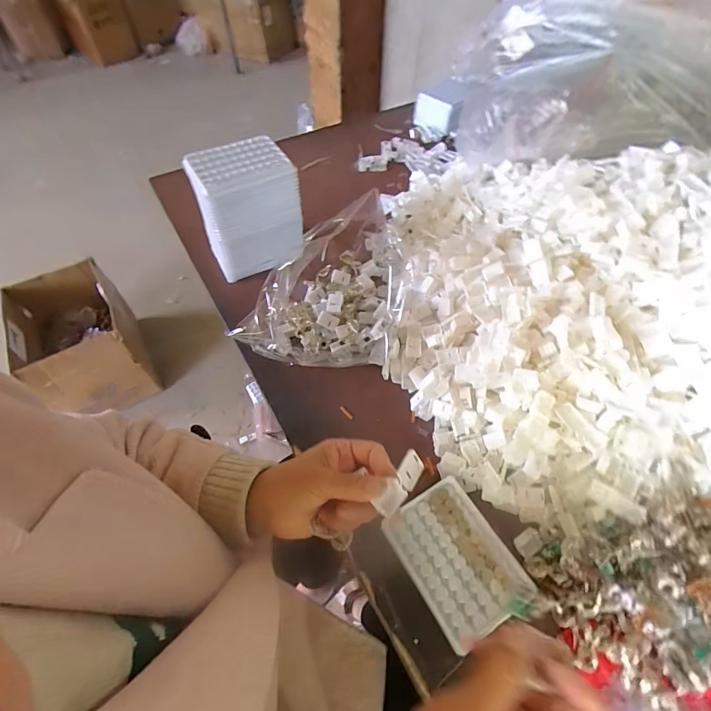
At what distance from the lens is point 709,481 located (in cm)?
39.5

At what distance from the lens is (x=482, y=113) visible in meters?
0.610

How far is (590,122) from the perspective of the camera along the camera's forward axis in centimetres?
52.0

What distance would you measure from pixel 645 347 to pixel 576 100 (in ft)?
1.107

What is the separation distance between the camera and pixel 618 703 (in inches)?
13.40

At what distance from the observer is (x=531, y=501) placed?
409 mm

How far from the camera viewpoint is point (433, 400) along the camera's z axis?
0.462 m

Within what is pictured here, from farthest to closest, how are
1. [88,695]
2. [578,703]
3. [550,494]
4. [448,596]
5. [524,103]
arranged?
[524,103]
[550,494]
[448,596]
[578,703]
[88,695]

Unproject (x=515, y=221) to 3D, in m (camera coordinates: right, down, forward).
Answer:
(0.216, -0.181, 0.524)

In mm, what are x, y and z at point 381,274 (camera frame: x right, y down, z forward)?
(41, -129, 620)

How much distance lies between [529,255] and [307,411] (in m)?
0.340

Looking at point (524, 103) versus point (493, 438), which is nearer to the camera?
point (493, 438)

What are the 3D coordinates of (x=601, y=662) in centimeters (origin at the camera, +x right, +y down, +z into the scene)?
(22.6, 28.1, 35.5)

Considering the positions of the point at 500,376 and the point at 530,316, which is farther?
the point at 530,316

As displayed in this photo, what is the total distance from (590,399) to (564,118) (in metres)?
0.385

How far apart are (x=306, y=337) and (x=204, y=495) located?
0.257m

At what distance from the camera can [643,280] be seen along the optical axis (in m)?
0.449

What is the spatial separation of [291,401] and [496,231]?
1.189ft

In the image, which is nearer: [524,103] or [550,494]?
[550,494]

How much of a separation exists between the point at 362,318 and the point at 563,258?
258 millimetres

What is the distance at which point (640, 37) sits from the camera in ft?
1.700

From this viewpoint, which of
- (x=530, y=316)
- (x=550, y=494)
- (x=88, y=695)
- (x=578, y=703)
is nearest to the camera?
(x=88, y=695)

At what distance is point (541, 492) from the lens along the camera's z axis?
407mm
